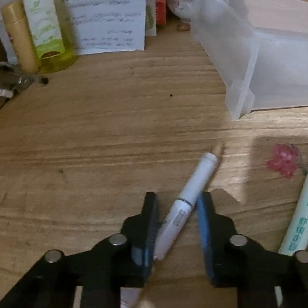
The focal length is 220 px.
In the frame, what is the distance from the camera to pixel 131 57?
0.24 meters

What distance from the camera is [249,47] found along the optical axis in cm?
11.7

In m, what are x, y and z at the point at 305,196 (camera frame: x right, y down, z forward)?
(0.094, 0.028, 0.110)

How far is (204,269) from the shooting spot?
107 millimetres

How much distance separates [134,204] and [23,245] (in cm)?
8.5

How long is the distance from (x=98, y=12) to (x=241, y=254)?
10.32 inches

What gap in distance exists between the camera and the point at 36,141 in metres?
0.17

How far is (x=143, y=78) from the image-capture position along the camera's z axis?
21.0 centimetres

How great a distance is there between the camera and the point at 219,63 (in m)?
0.18

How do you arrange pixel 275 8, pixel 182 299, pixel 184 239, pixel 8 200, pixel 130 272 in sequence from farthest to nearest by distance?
1. pixel 275 8
2. pixel 8 200
3. pixel 184 239
4. pixel 182 299
5. pixel 130 272

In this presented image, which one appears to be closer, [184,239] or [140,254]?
[140,254]

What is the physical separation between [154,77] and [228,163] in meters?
0.12

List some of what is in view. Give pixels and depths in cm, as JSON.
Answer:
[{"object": "white pen", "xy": [190, 197], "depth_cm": 12.4}, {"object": "wooden worktop", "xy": [95, 143], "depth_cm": 16.5}]

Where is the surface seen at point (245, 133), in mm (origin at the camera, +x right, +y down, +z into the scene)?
(72, -16, 160)

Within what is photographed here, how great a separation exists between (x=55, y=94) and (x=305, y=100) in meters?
0.25

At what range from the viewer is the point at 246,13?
224mm

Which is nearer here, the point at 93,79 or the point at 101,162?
the point at 101,162

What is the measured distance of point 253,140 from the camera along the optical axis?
0.15m
